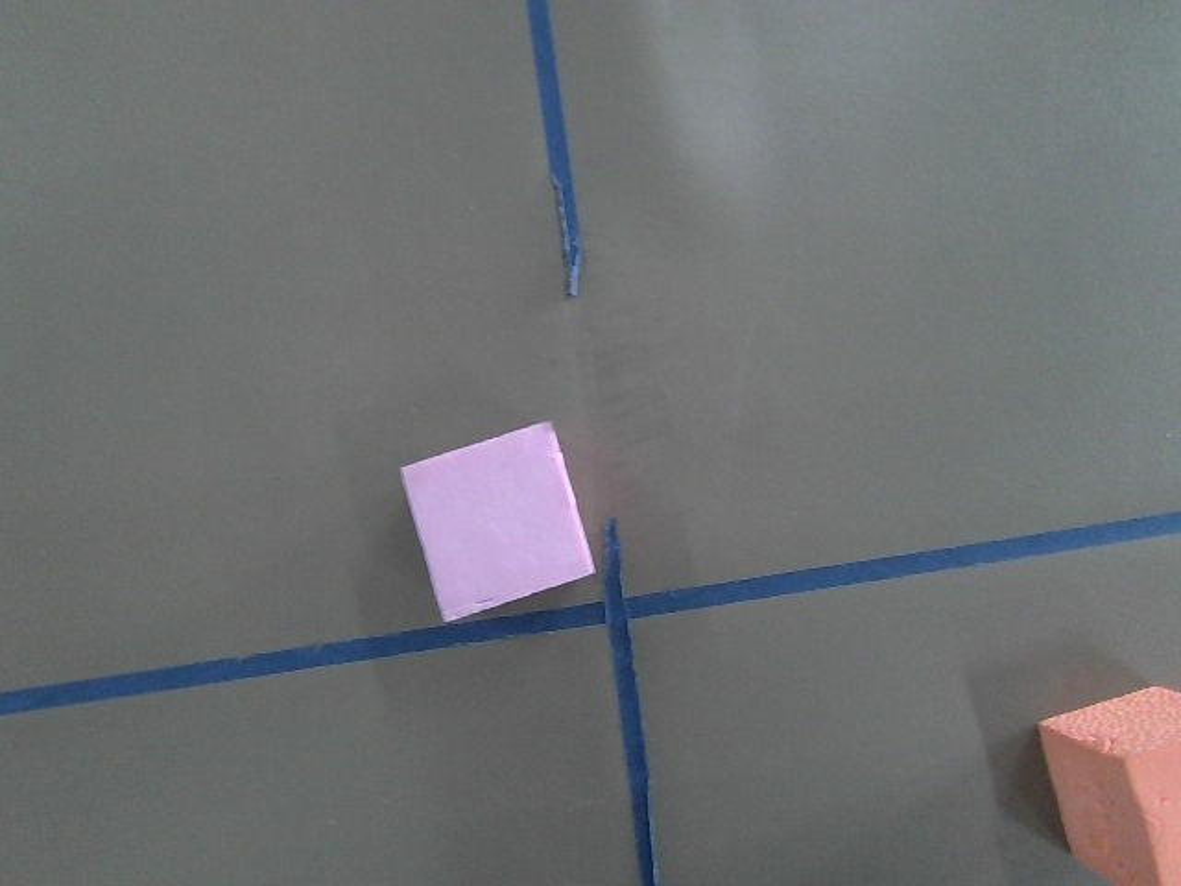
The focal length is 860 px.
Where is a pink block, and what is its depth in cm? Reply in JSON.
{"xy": [502, 536], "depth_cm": 32.8}
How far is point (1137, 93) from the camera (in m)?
0.417
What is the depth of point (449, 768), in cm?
37.7
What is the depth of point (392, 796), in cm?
37.5
